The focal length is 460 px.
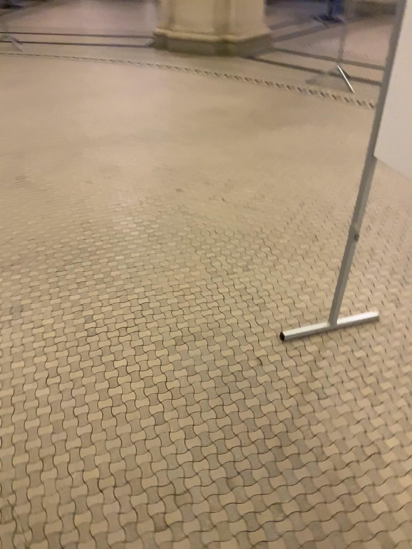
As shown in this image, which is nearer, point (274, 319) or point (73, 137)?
point (274, 319)

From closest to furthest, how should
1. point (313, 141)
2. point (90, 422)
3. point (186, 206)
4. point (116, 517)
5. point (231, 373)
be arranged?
point (116, 517)
point (90, 422)
point (231, 373)
point (186, 206)
point (313, 141)

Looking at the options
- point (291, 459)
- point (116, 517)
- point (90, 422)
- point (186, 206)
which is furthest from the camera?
point (186, 206)

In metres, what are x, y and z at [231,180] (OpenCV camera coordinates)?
(0.17, -0.56, 2.87)

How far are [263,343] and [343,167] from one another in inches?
68.3

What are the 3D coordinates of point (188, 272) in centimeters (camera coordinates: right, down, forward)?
(-8, 2, 212)

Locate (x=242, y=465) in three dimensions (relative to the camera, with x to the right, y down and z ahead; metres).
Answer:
(0.11, 0.59, 1.36)

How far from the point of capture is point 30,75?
493 centimetres

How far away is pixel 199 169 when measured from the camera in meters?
3.00

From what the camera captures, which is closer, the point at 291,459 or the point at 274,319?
the point at 291,459

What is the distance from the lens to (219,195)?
2.72 metres

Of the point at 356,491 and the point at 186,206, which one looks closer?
the point at 356,491

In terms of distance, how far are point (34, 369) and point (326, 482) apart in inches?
42.0

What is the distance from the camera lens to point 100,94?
436 centimetres

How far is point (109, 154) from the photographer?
3205 mm

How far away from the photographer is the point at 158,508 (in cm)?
126

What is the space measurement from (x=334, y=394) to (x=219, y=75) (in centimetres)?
417

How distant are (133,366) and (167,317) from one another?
28 cm

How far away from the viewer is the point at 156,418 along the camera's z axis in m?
1.49

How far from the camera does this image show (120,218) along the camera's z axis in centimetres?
251

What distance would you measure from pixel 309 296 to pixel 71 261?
1.13 m

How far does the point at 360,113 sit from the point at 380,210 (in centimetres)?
173

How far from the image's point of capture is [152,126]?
3.65m
